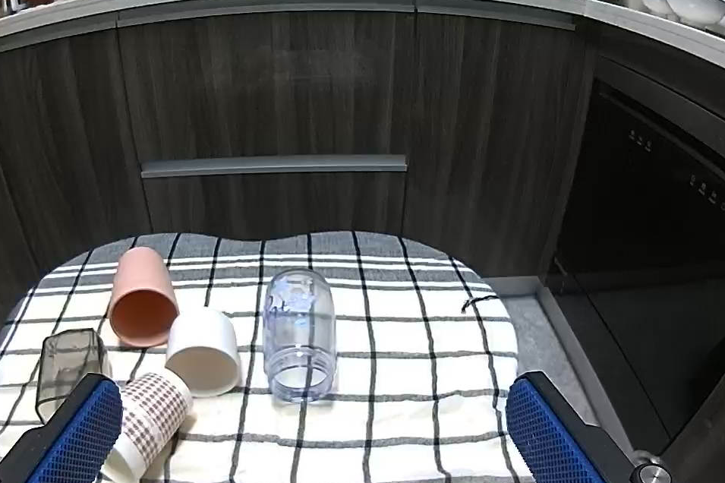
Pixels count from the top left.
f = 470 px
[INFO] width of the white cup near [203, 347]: 0.061 metres
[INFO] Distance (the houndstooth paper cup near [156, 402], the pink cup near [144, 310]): 0.153 metres
